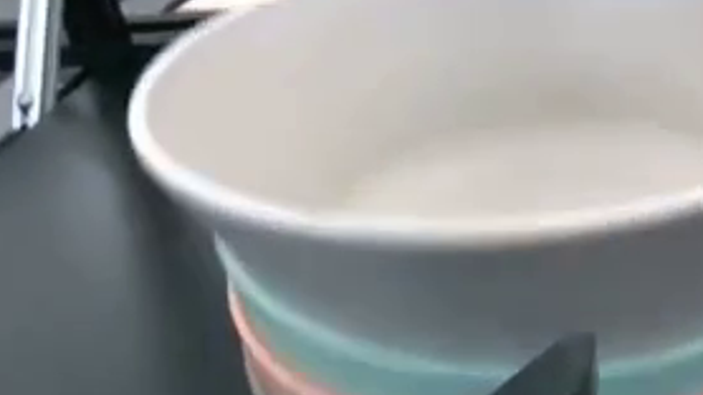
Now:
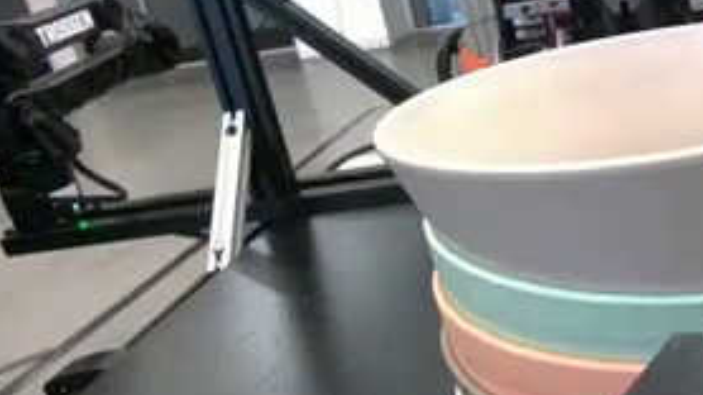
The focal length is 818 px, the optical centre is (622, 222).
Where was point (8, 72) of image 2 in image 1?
out of view
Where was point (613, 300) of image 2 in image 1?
[443, 369]
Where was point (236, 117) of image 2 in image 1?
out of view
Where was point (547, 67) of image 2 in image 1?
out of view
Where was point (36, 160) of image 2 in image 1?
out of view
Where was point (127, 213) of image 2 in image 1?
out of view
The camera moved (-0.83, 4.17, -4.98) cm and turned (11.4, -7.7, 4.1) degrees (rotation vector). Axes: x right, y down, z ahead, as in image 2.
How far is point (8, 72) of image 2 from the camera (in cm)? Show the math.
In image 1: out of view, so can't triangulate
Estimated depth ≈ 71.4 cm
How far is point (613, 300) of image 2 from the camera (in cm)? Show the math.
In image 1: (443, 369)
Lens distortion: small
With the camera's turn undone = (443, 369) rotated by (-11.4, 7.7, -4.1) degrees = (566, 550)
Parallax in y = 550 - 300 = 250 px
Pixels from centre = 550 - 222 = 328 px
Depth = (focal length · move down - pixels from centre · move ahead) / parallax = (818 · 4.17 - 328 · (-4.98)) / 250 = (3411.06 - (-1633.44)) / 250 = 5044.5 / 250 = 20.2 cm
